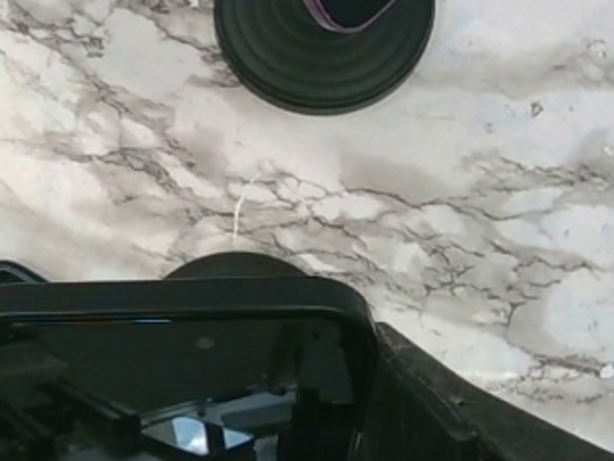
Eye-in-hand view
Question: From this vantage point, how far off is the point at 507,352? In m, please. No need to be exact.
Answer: about 0.39 m

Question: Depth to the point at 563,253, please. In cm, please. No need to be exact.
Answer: about 40 cm

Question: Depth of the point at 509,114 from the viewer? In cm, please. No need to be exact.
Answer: about 41 cm

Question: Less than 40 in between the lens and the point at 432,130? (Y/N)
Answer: Y

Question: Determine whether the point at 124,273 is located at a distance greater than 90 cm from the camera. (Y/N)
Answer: N

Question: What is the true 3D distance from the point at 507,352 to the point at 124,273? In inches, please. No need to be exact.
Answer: about 8 in

